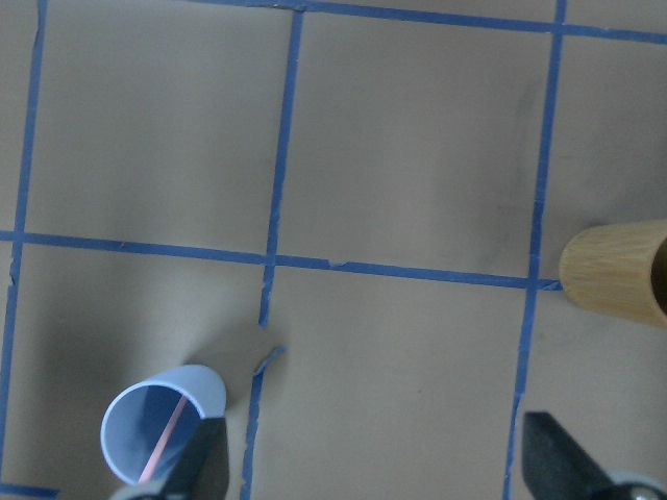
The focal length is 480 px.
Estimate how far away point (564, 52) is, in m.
0.451
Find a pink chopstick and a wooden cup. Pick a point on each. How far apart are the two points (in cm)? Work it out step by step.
Pink chopstick: at (156, 455), depth: about 38.6 cm
Wooden cup: at (612, 271), depth: about 36.2 cm
Difference in the image plane: about 38.3 cm
Depth difference = 38.6 - 36.2 = 2.4 cm
Distance = sqrt(difference in the image plane^2 + depth difference^2) = sqrt(38.3^2 + 2.4^2) = 38.4 cm
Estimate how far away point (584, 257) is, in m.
0.410
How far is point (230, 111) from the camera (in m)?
0.454
